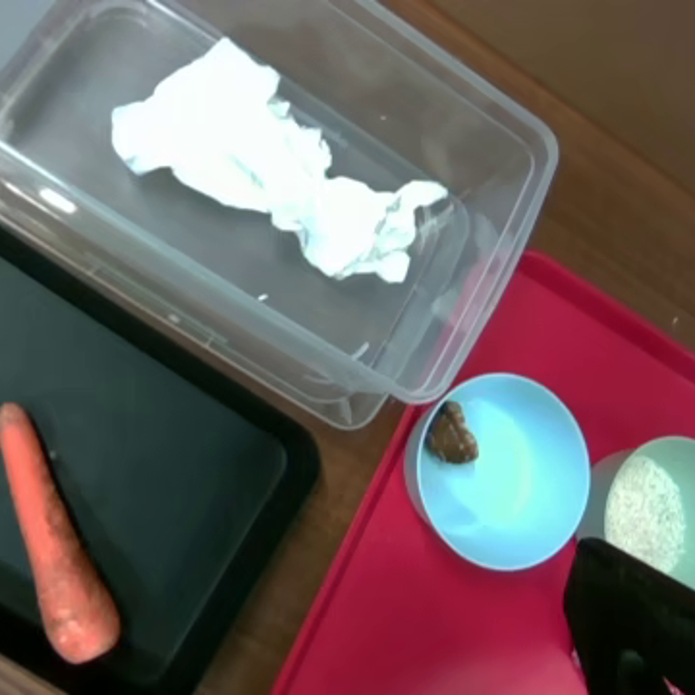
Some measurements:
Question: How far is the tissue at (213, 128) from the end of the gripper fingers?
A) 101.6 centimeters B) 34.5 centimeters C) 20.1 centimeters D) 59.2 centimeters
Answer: B) 34.5 centimeters

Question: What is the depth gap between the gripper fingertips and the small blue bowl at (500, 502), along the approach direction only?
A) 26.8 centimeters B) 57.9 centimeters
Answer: A) 26.8 centimeters

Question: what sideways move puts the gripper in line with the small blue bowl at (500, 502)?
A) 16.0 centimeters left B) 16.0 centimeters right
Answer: B) 16.0 centimeters right

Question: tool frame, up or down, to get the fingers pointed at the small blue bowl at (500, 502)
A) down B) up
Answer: A) down

